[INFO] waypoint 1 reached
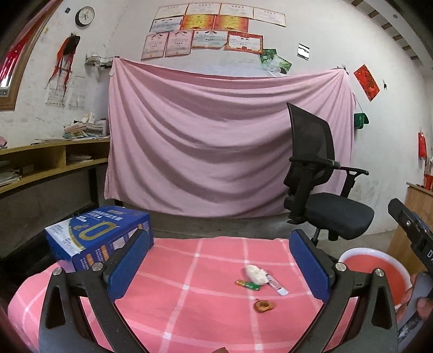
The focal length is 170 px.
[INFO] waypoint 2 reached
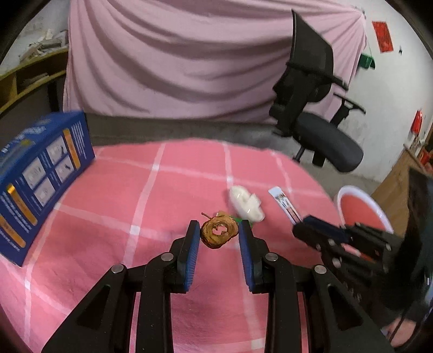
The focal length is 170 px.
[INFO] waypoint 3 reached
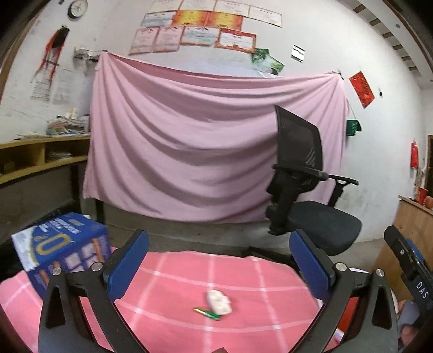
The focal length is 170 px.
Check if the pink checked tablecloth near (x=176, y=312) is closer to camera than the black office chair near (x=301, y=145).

yes

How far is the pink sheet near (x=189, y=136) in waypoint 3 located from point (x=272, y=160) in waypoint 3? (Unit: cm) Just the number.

54.3

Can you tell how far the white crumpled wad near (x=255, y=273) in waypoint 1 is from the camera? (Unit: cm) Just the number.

26.8

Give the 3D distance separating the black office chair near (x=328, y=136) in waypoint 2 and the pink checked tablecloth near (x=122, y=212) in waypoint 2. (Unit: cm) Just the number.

65.1

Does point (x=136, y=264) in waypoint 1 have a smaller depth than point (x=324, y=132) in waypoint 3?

yes

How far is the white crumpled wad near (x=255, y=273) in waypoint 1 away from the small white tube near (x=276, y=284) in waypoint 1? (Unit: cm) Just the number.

4.6

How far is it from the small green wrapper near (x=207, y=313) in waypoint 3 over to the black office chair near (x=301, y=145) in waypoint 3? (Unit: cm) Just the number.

88.6

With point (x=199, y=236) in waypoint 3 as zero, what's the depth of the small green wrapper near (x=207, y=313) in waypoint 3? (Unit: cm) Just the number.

-99.5

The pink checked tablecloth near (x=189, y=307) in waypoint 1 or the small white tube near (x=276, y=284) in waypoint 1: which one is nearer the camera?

pink checked tablecloth

